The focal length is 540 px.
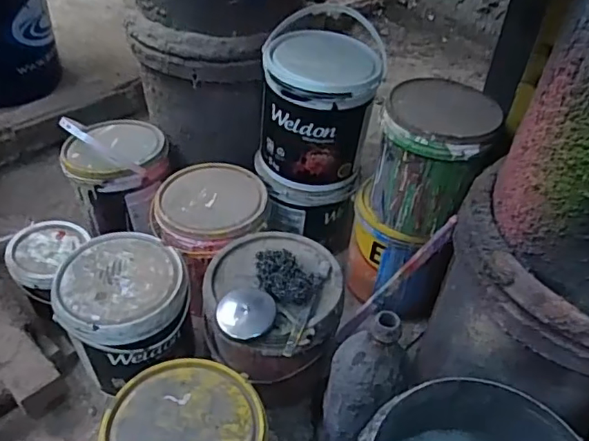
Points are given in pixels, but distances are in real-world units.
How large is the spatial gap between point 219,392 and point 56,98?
3.157 feet

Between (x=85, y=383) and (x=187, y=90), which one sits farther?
(x=187, y=90)

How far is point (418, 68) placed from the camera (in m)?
1.74

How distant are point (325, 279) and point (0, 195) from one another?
837 millimetres

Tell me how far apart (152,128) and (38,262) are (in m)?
0.33

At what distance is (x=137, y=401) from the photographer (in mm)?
601

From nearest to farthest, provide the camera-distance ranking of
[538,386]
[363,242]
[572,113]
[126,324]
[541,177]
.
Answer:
1. [572,113]
2. [541,177]
3. [538,386]
4. [126,324]
5. [363,242]

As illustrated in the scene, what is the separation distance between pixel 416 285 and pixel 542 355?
37.5 cm

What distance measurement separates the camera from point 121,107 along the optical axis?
1358 mm

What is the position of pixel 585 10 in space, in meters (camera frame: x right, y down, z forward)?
(0.229, -0.164, 0.441)

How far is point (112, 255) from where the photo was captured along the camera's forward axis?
2.590 feet

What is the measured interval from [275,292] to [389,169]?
0.25 meters

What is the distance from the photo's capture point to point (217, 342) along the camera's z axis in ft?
2.62

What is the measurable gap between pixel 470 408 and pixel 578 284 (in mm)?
201

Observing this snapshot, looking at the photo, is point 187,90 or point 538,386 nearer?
point 538,386

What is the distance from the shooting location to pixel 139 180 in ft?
3.05

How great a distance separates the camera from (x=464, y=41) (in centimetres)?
185.5

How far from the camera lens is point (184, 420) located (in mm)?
589

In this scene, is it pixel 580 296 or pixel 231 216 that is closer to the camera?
pixel 580 296

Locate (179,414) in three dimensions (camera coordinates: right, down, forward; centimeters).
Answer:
(-12.9, 21.8, 59.4)

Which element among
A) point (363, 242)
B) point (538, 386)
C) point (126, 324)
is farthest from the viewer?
point (363, 242)

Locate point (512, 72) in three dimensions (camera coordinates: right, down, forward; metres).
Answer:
(0.297, -0.199, 0.760)

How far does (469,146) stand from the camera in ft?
2.36
